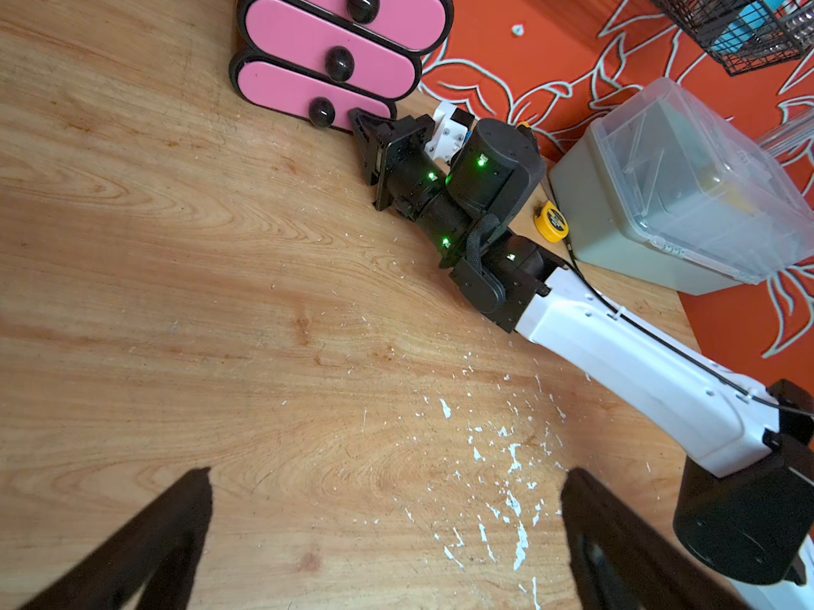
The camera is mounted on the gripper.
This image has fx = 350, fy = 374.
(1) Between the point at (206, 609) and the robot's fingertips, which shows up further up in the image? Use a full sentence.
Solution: In the image, the robot's fingertips appear further up.
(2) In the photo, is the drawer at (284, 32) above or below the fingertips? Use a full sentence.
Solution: The drawer at (284, 32) appears above the fingertips in the photo.
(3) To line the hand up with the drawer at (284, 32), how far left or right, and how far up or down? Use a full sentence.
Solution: The move is 9.3 cm to the left and 13.8 cm up.
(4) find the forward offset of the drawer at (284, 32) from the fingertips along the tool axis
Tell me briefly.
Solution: Looks like 34.1 cm.
